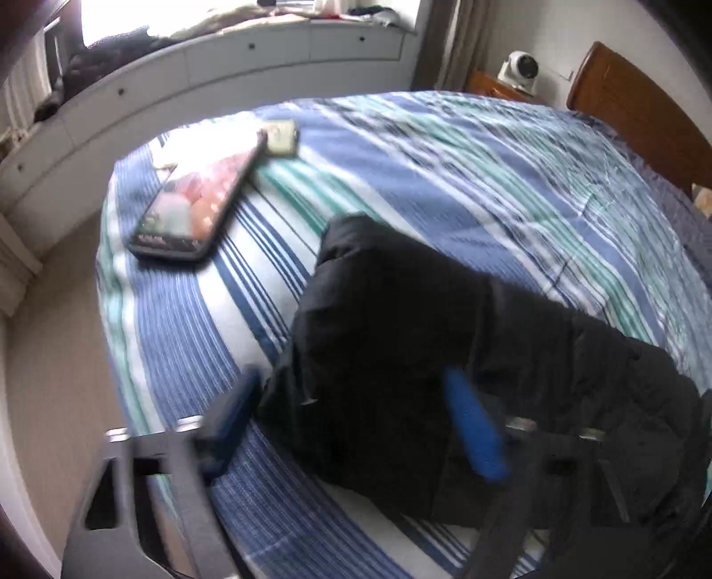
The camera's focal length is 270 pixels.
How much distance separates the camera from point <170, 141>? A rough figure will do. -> About 24 centimetres
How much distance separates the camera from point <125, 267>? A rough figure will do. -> About 15 centimetres
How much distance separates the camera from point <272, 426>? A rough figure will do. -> About 11 centimetres
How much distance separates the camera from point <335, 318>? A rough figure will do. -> About 10 centimetres
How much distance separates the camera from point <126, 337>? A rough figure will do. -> About 13 centimetres
